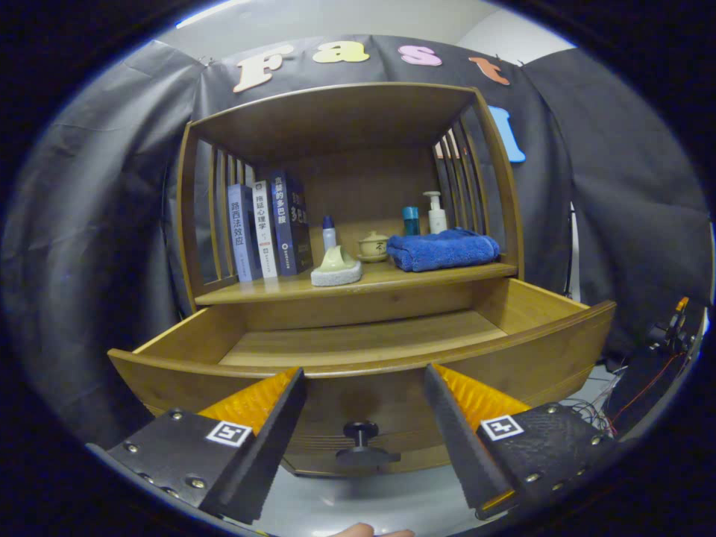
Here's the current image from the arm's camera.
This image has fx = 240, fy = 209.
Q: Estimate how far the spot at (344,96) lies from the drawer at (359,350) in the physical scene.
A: 519 millimeters
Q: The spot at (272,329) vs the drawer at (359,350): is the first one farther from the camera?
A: Yes
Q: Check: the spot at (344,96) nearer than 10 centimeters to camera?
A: No
